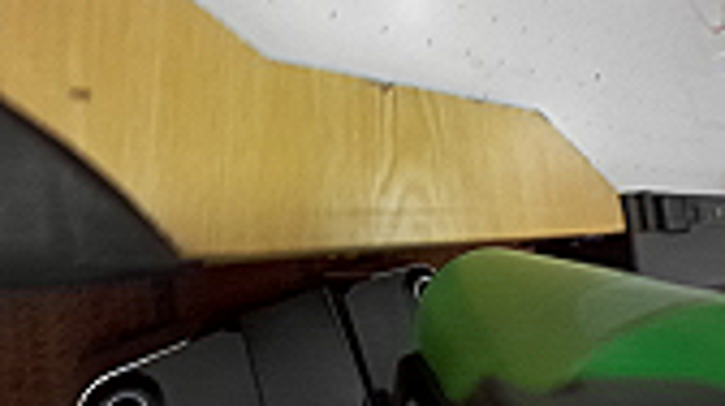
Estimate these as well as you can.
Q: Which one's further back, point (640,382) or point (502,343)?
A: Point (502,343).
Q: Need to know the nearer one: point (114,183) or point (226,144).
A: Point (114,183).
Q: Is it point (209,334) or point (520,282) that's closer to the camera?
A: Point (520,282).
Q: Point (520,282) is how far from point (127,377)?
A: Approx. 578 mm.
